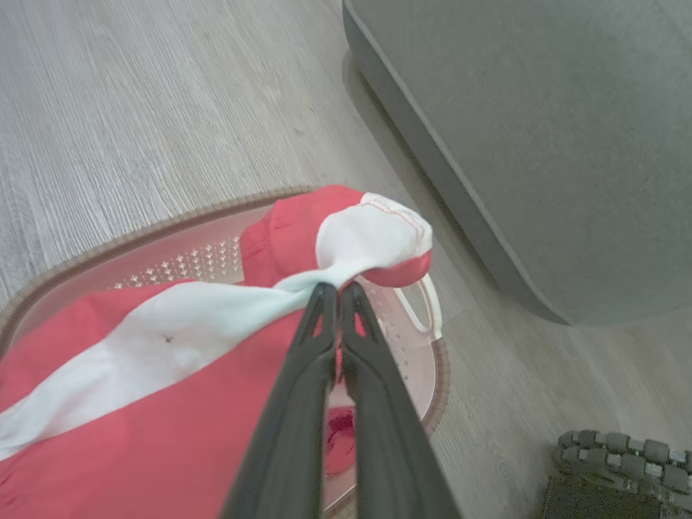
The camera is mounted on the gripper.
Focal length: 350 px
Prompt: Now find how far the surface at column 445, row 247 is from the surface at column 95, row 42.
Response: 0.546 m.

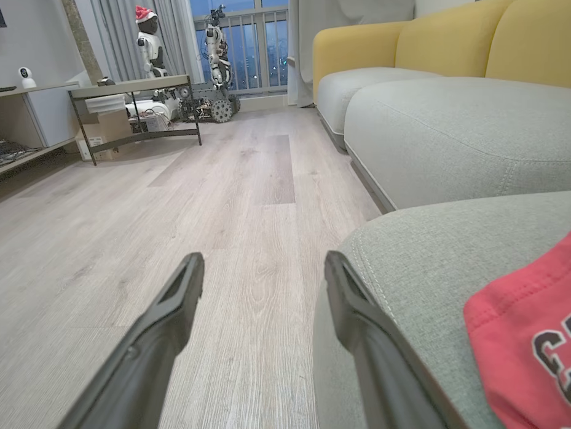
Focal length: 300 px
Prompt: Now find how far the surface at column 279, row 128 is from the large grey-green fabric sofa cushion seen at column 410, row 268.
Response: 2.182 m.

